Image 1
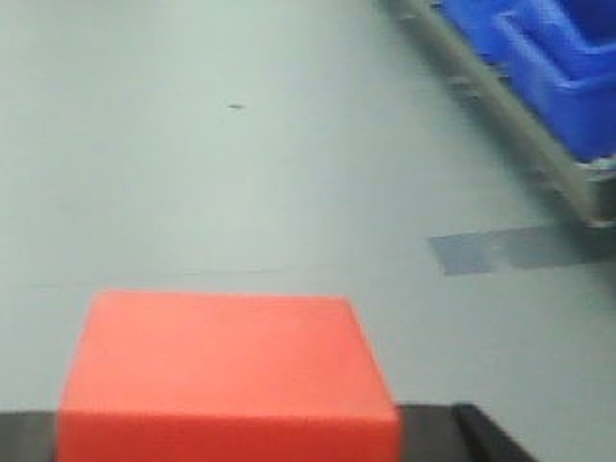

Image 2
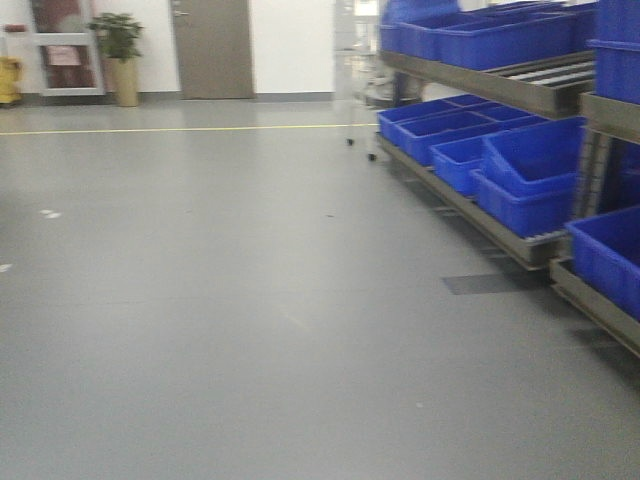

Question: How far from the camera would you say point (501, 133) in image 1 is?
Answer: approx. 2.23 metres

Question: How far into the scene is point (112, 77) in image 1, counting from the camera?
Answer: approx. 2.59 metres

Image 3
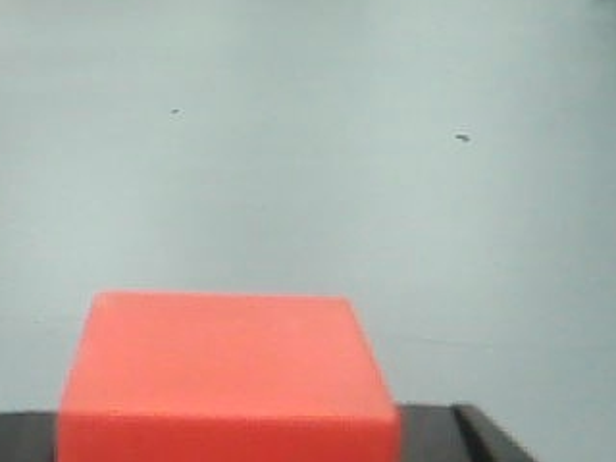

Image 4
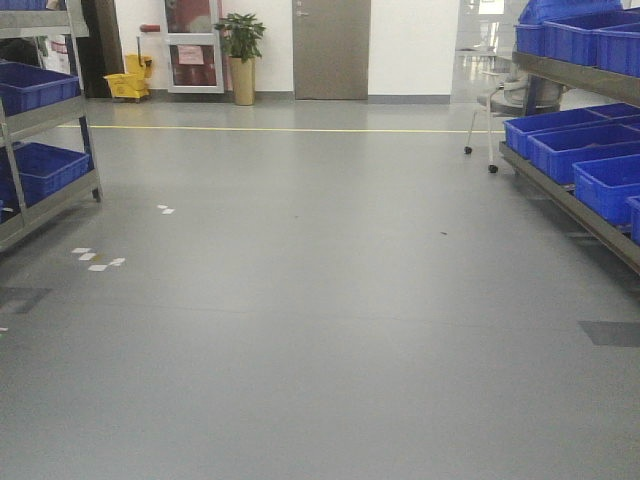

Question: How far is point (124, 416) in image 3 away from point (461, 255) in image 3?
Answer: approx. 1.74 metres

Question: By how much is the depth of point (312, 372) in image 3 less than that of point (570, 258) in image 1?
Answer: 1.71 metres

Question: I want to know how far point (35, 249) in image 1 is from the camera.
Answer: approx. 1.90 metres

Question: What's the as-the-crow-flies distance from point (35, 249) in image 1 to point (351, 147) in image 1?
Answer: approx. 0.76 metres

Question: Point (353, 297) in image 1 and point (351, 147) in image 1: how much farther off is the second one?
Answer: approx. 0.47 metres

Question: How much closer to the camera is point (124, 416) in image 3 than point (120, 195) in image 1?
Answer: 1.97 metres

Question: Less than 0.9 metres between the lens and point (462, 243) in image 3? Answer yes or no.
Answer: no

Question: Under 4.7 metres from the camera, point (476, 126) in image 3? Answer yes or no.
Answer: yes

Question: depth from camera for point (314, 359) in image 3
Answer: approx. 0.11 metres

